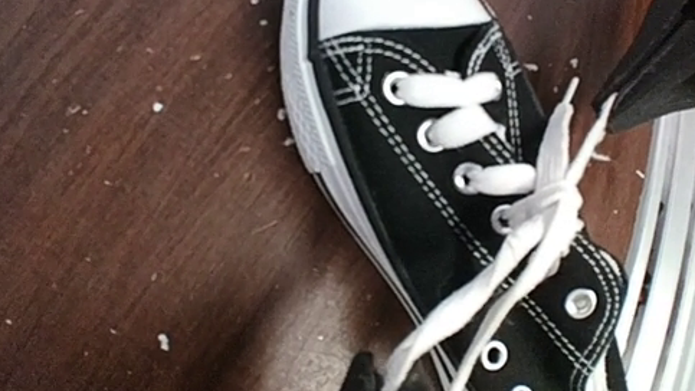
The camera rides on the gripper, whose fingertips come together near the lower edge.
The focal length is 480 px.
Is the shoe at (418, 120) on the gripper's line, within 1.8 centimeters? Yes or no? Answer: no
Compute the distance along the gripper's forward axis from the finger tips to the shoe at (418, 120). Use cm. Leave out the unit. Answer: 6.2
